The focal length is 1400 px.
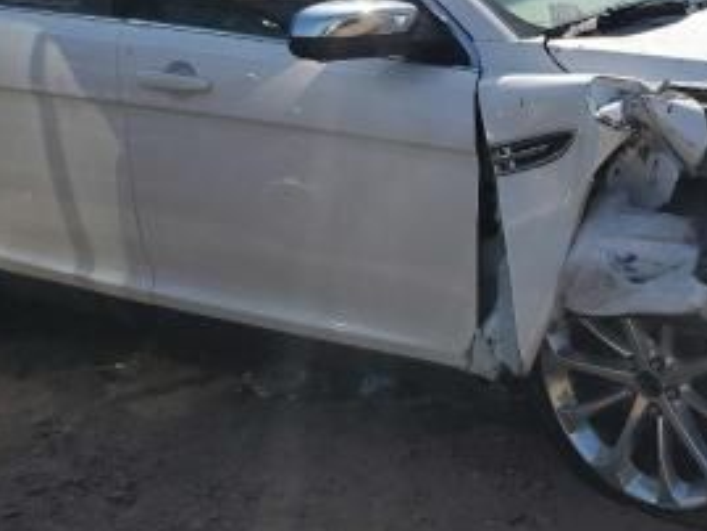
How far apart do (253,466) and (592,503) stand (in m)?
0.98

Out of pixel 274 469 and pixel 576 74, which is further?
pixel 274 469

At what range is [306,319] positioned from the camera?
3.87 metres

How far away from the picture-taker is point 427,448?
156 inches

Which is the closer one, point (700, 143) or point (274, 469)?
point (700, 143)

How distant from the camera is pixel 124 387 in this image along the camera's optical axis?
4.61 metres

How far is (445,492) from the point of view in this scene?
3723 millimetres

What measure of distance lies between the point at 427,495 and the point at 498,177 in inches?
36.0

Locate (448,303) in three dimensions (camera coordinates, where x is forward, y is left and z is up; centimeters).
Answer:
(356, -24, -10)

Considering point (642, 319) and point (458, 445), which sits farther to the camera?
point (458, 445)

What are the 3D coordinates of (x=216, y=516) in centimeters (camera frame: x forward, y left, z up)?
(375, 35, -65)

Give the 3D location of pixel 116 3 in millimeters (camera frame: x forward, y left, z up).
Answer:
(4163, 687, 767)

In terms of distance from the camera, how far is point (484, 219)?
3.47 metres

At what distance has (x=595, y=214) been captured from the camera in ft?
10.8

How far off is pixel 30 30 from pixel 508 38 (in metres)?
1.61

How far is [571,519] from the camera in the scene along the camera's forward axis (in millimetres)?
3516

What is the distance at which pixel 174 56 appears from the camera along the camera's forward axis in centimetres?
394

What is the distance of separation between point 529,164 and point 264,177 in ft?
2.75

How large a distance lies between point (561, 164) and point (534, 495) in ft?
3.07

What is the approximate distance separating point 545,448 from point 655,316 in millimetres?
809

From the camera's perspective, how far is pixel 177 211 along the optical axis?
4050 mm
